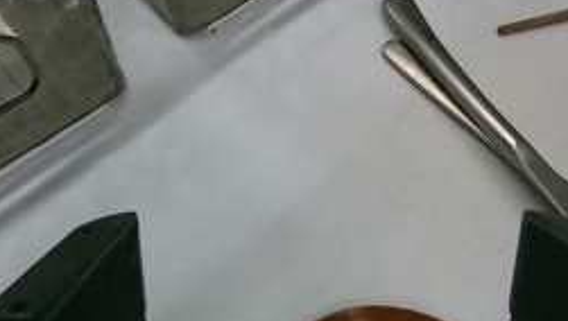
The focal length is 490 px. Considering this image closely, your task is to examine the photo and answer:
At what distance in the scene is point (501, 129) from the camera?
0.215 m

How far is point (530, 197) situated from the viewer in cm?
21.5

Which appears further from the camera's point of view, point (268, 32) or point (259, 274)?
point (268, 32)

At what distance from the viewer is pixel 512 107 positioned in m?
0.237

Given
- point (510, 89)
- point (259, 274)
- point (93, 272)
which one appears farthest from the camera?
point (510, 89)

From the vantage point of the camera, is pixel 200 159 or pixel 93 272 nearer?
pixel 93 272

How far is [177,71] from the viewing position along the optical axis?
0.239 m

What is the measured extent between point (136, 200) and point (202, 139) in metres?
0.040

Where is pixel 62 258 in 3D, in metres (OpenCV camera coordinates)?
(-0.036, 0.016, 0.079)

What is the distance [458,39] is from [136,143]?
0.168m

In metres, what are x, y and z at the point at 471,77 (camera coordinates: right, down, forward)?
(0.093, -0.040, 0.244)

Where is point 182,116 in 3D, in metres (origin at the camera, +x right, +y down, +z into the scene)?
(-0.047, -0.020, 0.228)

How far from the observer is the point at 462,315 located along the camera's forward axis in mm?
189

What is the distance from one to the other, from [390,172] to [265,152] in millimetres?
56

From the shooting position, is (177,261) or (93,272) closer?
(93,272)

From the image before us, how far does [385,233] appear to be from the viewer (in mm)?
204

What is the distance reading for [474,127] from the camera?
0.741 ft

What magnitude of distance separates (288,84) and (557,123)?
13.0cm

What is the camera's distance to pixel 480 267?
199 millimetres

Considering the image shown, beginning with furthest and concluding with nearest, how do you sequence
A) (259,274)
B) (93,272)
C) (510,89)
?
1. (510,89)
2. (259,274)
3. (93,272)

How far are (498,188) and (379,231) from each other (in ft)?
0.195

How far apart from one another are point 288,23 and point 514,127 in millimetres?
122

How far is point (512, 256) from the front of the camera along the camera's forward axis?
0.661 feet
